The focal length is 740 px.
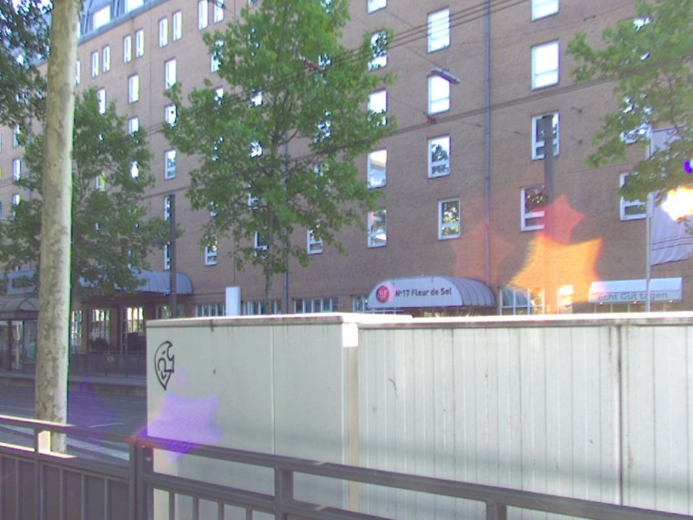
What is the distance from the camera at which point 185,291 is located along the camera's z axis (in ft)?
141

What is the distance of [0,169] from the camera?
59645mm

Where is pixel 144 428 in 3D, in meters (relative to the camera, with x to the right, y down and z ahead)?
(-3.81, 3.08, 13.49)

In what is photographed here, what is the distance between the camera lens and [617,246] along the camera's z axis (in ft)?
93.8

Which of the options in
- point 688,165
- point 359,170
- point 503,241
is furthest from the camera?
point 503,241

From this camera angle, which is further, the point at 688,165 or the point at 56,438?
the point at 688,165

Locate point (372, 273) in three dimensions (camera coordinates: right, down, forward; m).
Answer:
(1.18, 0.66, 35.40)

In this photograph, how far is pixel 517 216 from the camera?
102 ft

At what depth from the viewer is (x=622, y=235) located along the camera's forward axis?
1123 inches

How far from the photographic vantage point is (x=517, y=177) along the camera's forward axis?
3132cm

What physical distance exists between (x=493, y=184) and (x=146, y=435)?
2251cm

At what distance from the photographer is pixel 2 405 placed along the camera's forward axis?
18.7 m

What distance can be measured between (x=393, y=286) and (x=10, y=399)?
1594 centimetres

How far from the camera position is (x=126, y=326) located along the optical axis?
47.8 metres

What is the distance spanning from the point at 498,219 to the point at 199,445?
74.1 ft

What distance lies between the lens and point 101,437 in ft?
40.4

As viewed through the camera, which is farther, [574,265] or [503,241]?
[503,241]

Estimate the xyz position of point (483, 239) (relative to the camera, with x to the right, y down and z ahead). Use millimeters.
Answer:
(5691, -775, 31975)

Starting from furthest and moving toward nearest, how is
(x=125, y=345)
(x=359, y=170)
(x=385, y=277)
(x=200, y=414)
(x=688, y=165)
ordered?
(x=125, y=345), (x=385, y=277), (x=359, y=170), (x=200, y=414), (x=688, y=165)

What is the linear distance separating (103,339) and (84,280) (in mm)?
18836

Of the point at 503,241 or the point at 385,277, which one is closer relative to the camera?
the point at 503,241

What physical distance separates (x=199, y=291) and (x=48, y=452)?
34.3 meters

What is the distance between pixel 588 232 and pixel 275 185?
14.1 m
